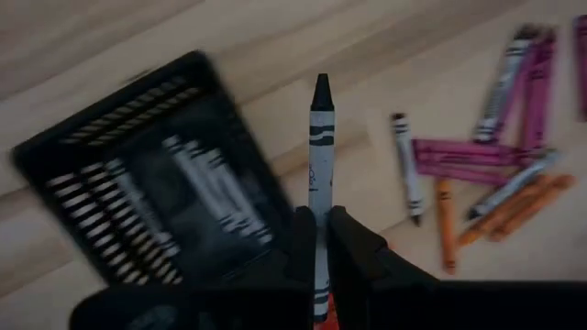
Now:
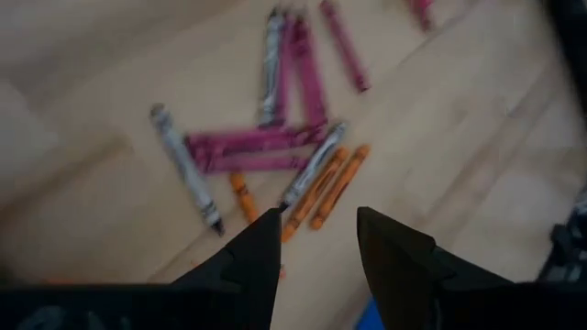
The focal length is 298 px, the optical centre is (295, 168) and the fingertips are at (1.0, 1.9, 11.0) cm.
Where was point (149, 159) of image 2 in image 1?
[381, 155]
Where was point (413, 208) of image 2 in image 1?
out of view
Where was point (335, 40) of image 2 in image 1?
[579, 62]
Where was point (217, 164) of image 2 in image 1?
[433, 169]
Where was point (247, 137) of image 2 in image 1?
[463, 150]
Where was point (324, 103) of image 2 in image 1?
[543, 128]
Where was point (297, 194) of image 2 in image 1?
[489, 208]
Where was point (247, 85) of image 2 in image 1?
[472, 100]
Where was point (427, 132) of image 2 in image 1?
out of view
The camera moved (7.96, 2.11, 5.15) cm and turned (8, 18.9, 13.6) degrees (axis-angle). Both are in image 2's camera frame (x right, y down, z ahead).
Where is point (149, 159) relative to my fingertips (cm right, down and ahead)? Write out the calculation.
Match in image 1: (381, 155)
Lens distortion: small
Corrected for the turn = (381, 155) rotated by (-8, -18.9, -13.6) degrees = (281, 189)
Parallax in x = 281 − 149 = 132 px
Pixels from centre = 281 − 295 = -14 px
Depth = (focal length × move right − pixels from centre × move ahead) ÷ parallax = (298 × 7.96 − (-14) × 5.15) ÷ 132 = (2372.08 − (-72.1)) ÷ 132 = 2444.18 ÷ 132 = 18.5 cm
Right of the camera = (x − centre x) × depth ÷ focal length = (149 − 295) × 18.5 ÷ 298 = -9.1 cm
Down from the camera = (y − centre y) × depth ÷ focal length = (159 − 168) × 18.5 ÷ 298 = -0.6 cm
Offset = (right, down, depth) − fingertips = (-9.1, -0.6, 18.5) − (1.0, 1.9, 11.0) = (-10.1, -2.5, 7.5) cm
Is that point where the fingertips would close? no
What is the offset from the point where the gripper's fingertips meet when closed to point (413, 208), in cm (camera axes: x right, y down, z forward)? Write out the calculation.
Match in image 1: out of view, so can't triangulate
Estimated depth ≈ 28.6 cm
Right of the camera = (x − centre x) × depth ÷ focal length = (413 − 295) × 28.6 ÷ 298 = 11.3 cm
Down from the camera = (y − centre y) × depth ÷ focal length = (208 − 168) × 28.6 ÷ 298 = 3.8 cm
Offset = (right, down, depth) − fingertips = (11.3, 3.8, 28.6) − (1.0, 1.9, 11.0) = (10.3, 1.9, 17.6) cm
Is that point where the fingertips would close? no
